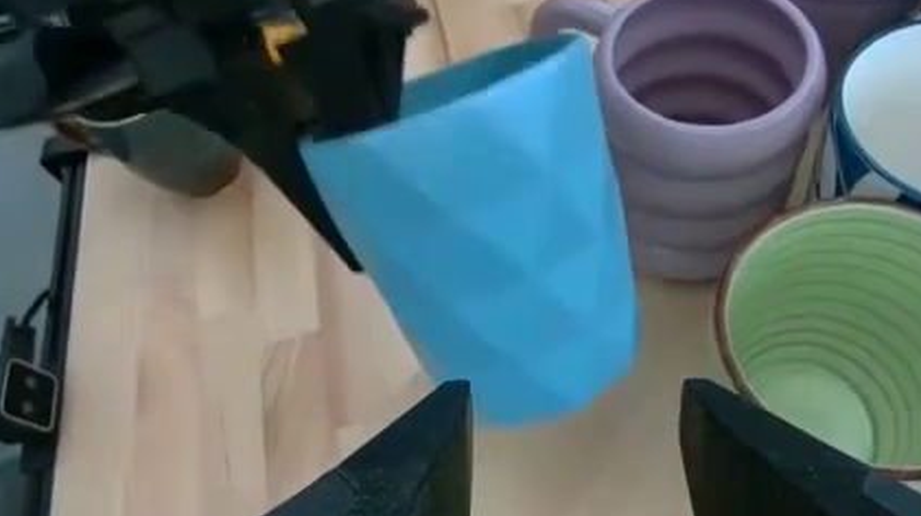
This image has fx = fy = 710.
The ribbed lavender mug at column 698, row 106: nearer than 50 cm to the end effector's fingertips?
Yes.
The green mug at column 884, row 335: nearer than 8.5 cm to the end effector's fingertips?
No.
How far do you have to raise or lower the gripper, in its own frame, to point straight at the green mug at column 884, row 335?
Down: 5.0 cm.
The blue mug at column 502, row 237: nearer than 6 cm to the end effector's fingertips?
No.
